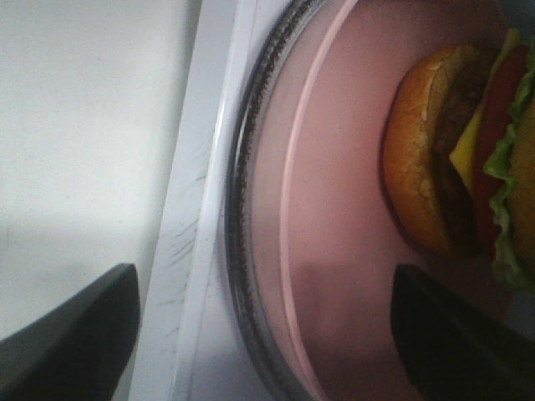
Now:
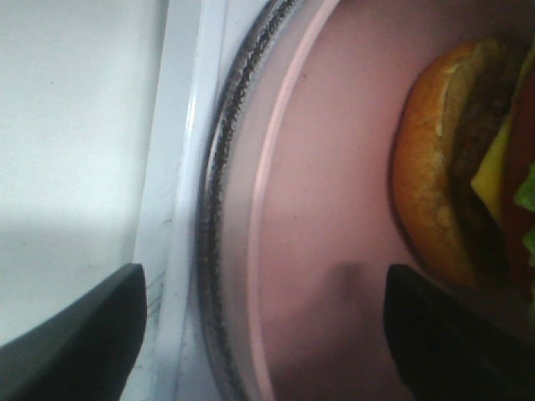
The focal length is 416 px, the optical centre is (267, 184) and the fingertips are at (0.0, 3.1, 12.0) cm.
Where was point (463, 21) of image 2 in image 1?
[446, 27]
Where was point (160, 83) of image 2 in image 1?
[189, 76]
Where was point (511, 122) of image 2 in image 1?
[483, 109]
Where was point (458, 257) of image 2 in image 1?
[436, 224]
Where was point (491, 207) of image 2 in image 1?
[464, 177]
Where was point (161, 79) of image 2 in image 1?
[191, 73]
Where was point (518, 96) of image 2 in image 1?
[489, 89]
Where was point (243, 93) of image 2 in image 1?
[269, 74]
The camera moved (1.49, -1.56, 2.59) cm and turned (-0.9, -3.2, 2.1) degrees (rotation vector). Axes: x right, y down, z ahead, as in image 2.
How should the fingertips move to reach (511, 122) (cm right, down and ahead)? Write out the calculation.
Same point in image 1: (483, 109)
Lens distortion: small
Corrected for the turn = (483, 109) rotated by (0.9, 3.2, -2.1) degrees = (511, 91)
Disparity in y = 91 - 122 = -31 px
Pixels from centre = 91 - 184 = -93 px
Depth = (focal length * move down - pixels from centre * move ahead) / disparity = (416 * (-1.56) - (-93) * 2.59) / (-31) = (-648.96 - (-240.87)) / (-31) = -408.09 / (-31) = 13.2 cm
Right of the camera: about 7.6 cm
Down from the camera: about -1.9 cm
From the fingertips = (right, down, depth) - fingertips = (7.6, -1.9, 13.2) - (0.0, 3.1, 12.0) = (7.6, -5.0, 1.2) cm
Would the fingertips close on that exact spot? no
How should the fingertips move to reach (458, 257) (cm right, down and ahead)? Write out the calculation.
Same point in image 1: (436, 224)
Lens distortion: small
Corrected for the turn = (436, 224) rotated by (0.9, 3.2, -2.1) degrees = (465, 212)
Disparity in y = 212 - 257 = -45 px
Pixels from centre = 212 - 184 = 28 px
Depth = (focal length * move down - pixels from centre * move ahead) / disparity = (416 * (-1.56) - 28 * 2.59) / (-45) = (-648.96 - 72.52) / (-45) = -721.48 / (-45) = 16.0 cm
Right of the camera = (x - centre x) * depth / focal length = (458 - 267) * 16.0 / 416 = 7.3 cm
Down from the camera = (y - centre y) * depth / focal length = (257 - 184) * 16.0 / 416 = 2.8 cm
From the fingertips = (right, down, depth) - fingertips = (7.3, 2.8, 16.0) - (0.0, 3.1, 12.0) = (7.3, -0.3, 4.0) cm
Would the fingertips close on that exact spot? no
